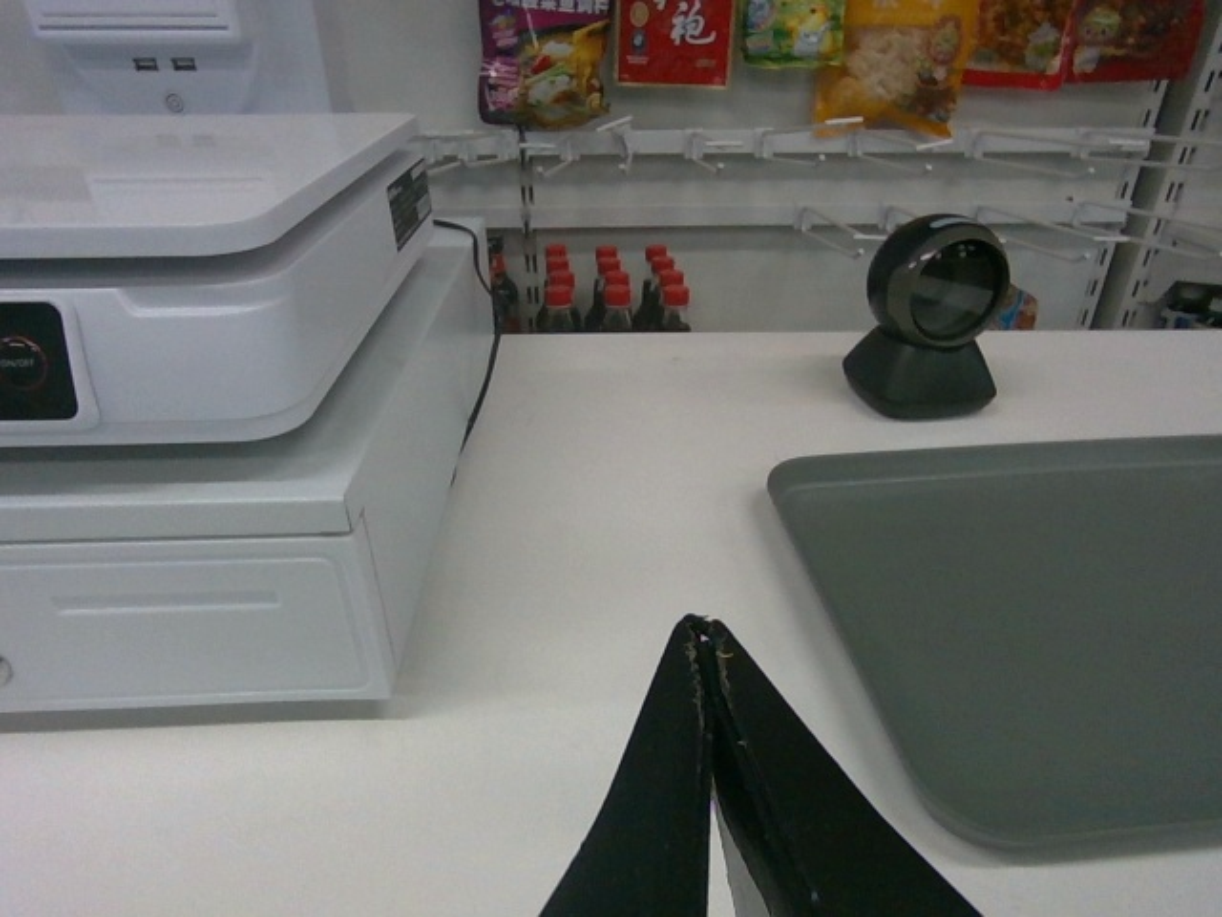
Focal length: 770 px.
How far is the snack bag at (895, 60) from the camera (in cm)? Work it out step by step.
True span ≈ 15.6 cm
Opposite edges: (844, 54), (963, 69)
Span in pixels = √((963 - 844)² + (69 - 54)²) = 120 px
Depth = focal length · true span / span in pixels = 770 · 15.6 / 120 = 100.1 cm
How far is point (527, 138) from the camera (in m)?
1.04
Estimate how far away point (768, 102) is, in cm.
104.7
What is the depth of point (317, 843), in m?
0.27
